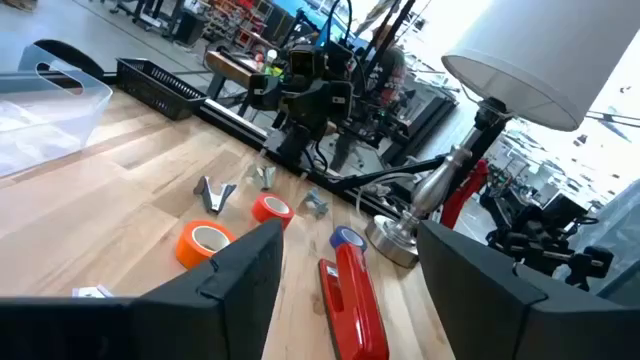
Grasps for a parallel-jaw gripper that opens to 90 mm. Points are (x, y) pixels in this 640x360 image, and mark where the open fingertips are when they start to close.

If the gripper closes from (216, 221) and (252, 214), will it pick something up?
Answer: No

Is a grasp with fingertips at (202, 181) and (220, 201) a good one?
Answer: No

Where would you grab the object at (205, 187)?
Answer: [[196, 196], [236, 199]]

